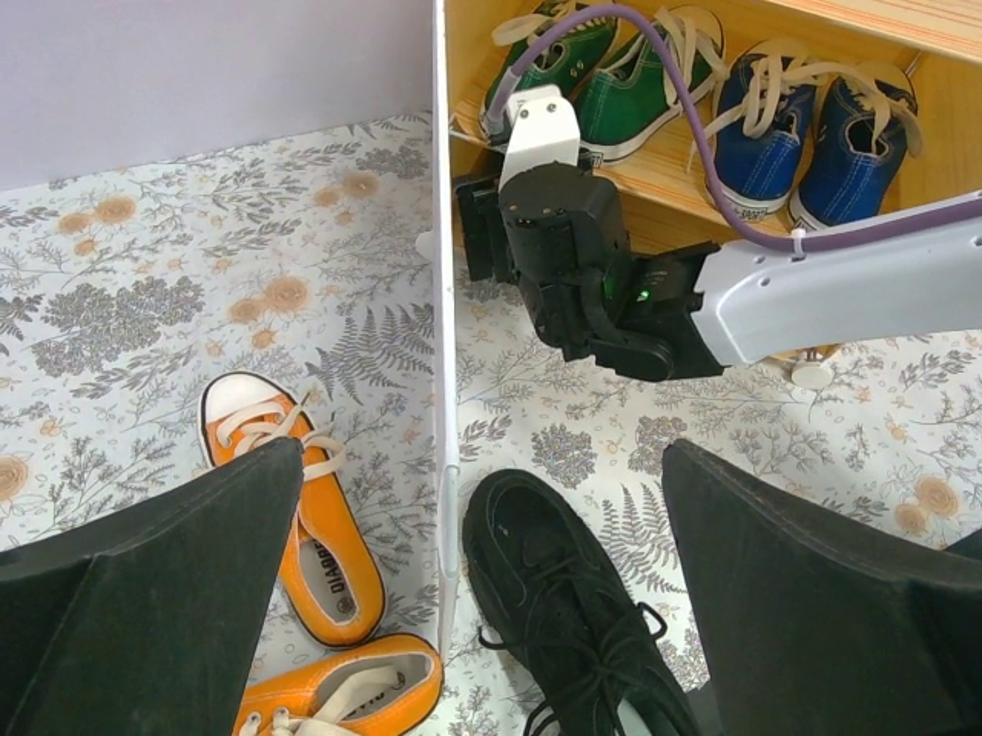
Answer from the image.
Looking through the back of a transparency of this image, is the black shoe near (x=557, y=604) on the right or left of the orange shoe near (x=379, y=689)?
left
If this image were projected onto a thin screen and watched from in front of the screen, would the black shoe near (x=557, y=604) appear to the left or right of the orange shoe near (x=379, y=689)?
right
